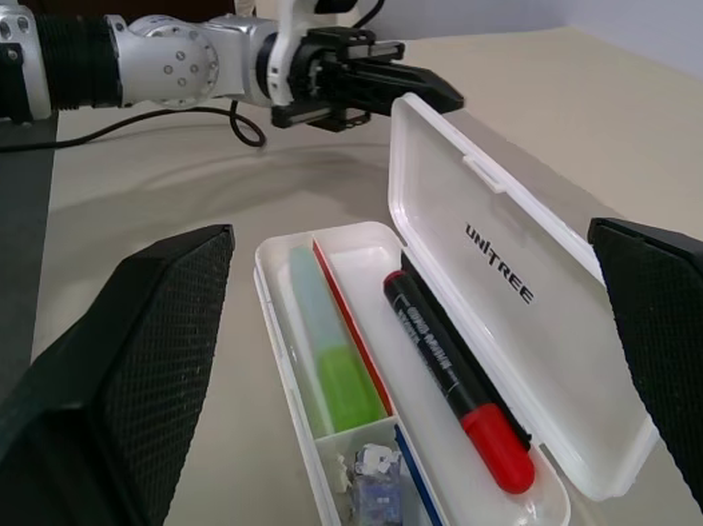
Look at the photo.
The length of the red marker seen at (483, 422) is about 5 inches.
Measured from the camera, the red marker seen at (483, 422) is 9 inches away.
